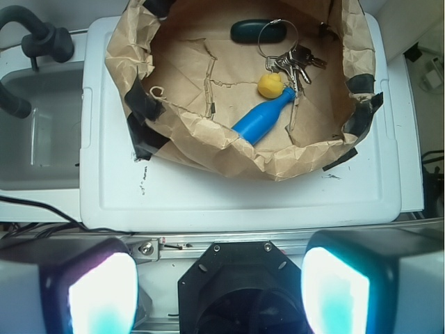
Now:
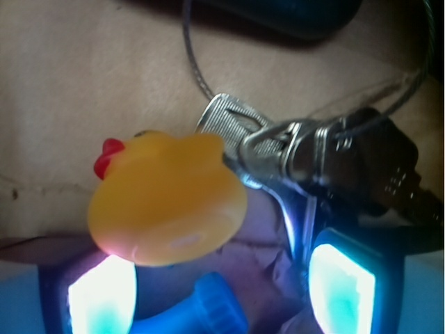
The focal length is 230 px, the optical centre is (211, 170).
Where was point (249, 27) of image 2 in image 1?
[267, 40]
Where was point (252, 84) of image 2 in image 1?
[272, 51]
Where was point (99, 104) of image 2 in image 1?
[242, 63]
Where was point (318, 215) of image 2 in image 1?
[295, 71]
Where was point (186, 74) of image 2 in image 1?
[257, 53]
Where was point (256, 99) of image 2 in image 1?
[273, 53]
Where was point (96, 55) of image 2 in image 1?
[238, 54]
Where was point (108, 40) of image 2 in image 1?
[240, 51]
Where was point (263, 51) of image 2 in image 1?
[271, 44]
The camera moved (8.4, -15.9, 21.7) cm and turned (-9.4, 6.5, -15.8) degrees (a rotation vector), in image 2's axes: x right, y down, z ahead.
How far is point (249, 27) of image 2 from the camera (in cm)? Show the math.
Match in image 1: (267, 40)
Lens distortion: too large to triangulate
Depth ~ 6.4 cm
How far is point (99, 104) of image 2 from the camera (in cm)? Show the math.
Match in image 1: (242, 63)
Lens distortion: small
Corrected for the turn = (242, 63) rotated by (9.4, -6.5, 15.8) degrees = (253, 26)
Parallax in x = 253 - 99 = 154 px
Pixels from centre = 253 - 211 = 42 px
Depth = (focal length * move right - pixels from centre * move ahead) / parallax = (230 * 8.4 - 42 * 21.7) / 154 = (1932 - 911.4) / 154 = 1020.6 / 154 = 6.6 cm
